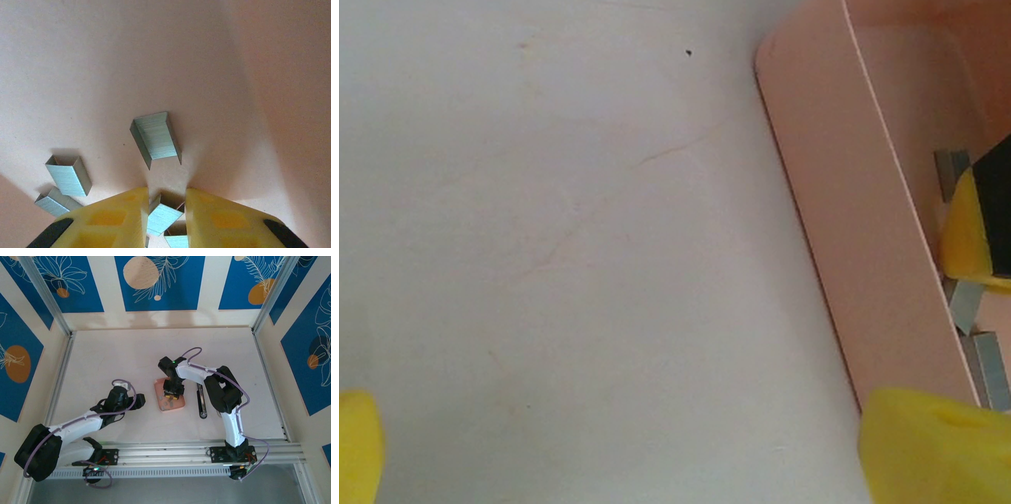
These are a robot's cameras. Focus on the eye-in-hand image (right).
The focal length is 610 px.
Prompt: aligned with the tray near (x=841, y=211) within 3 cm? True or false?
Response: false

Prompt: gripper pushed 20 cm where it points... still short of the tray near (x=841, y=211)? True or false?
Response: false

